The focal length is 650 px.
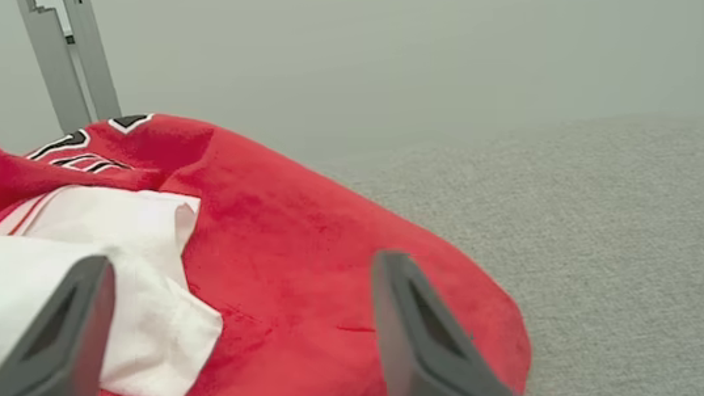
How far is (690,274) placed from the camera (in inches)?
13.03

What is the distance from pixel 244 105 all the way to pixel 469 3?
27.7cm

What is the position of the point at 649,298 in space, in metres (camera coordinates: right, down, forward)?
(0.130, 0.045, 0.317)

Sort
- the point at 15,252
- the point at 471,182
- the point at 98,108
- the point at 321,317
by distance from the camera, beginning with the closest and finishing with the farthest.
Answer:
the point at 15,252
the point at 321,317
the point at 471,182
the point at 98,108

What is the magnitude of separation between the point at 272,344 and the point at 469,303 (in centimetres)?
7.9

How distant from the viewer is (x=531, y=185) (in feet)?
1.381

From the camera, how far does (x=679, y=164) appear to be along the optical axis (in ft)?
1.435

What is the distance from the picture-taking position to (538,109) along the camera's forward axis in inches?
33.16

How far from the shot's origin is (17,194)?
275 millimetres

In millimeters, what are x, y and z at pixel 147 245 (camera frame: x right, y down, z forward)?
(-74, 18, 229)

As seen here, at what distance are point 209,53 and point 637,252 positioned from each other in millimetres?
535

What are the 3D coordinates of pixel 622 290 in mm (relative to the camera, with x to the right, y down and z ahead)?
(120, 42, 322)

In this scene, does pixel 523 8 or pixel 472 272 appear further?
pixel 523 8

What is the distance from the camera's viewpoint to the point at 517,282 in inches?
12.97

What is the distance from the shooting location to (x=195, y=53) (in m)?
0.741

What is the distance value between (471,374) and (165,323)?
0.150m

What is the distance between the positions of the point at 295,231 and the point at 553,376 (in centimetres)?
11.7

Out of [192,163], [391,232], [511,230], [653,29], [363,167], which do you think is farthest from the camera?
[653,29]

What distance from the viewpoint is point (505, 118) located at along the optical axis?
84.0cm

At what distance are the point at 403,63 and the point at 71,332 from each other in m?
0.731

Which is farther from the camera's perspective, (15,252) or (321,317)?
(321,317)

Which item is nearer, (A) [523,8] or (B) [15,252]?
(B) [15,252]

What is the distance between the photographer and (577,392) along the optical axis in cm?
26.7
